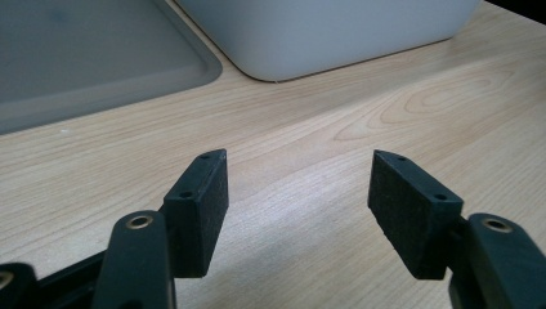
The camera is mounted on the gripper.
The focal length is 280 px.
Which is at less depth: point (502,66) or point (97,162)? point (97,162)
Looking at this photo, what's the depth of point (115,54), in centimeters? approx. 20.7 centimetres
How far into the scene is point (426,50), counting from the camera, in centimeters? approx. 29.8 centimetres
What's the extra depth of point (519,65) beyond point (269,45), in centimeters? approx. 11.7 centimetres
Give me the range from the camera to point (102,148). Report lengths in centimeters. approx. 14.8 centimetres
